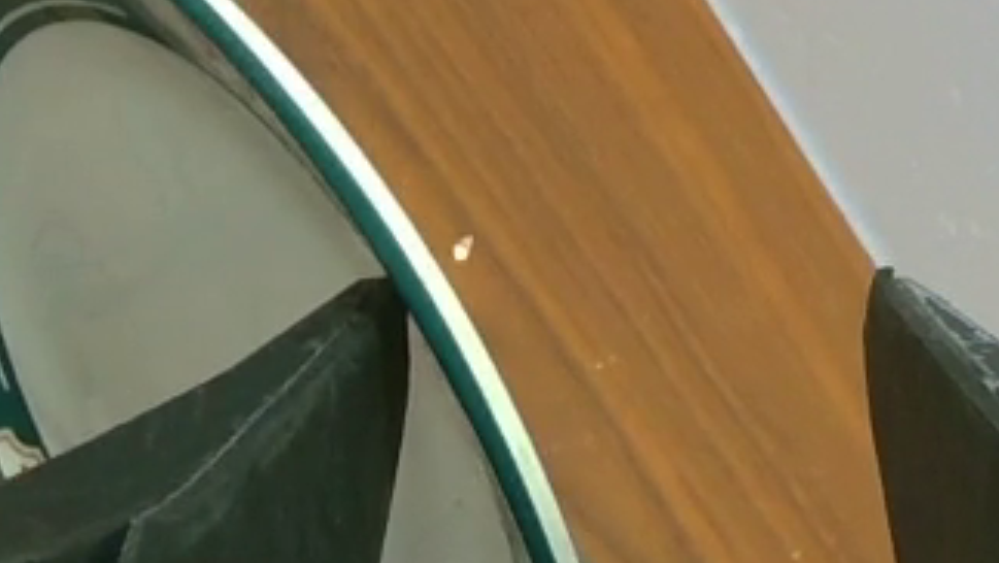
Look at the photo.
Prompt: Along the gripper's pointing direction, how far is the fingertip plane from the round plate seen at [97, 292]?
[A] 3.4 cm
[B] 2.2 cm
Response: A

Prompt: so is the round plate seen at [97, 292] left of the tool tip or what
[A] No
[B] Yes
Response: B

